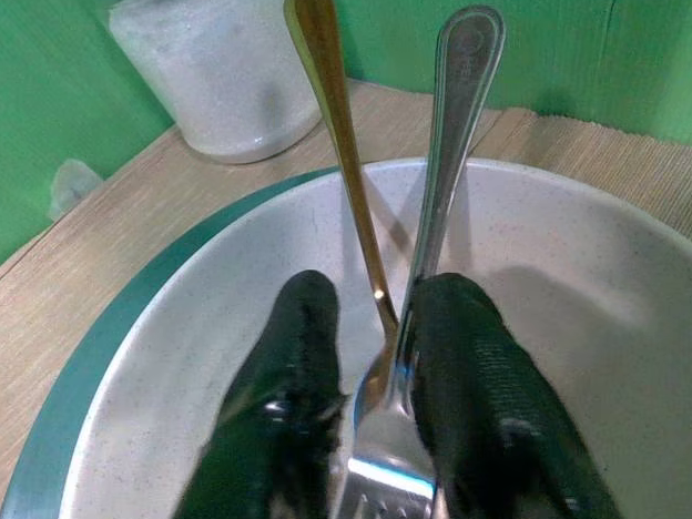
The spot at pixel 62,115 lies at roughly 11.2 inches from the camera.
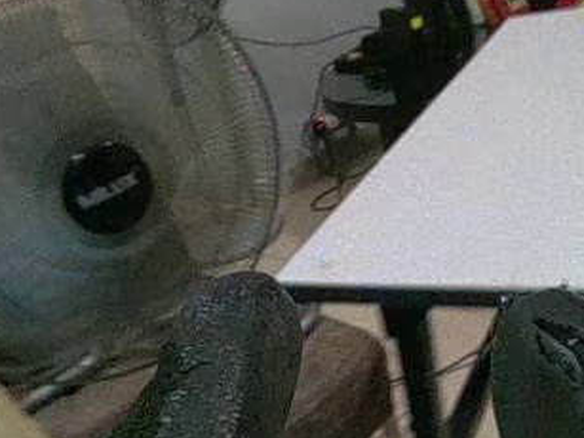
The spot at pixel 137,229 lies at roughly 33.7 inches from the camera.
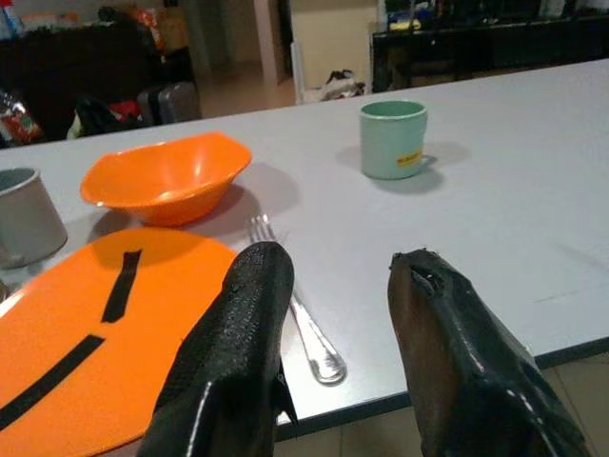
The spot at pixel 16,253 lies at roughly 14.7 inches from the camera.
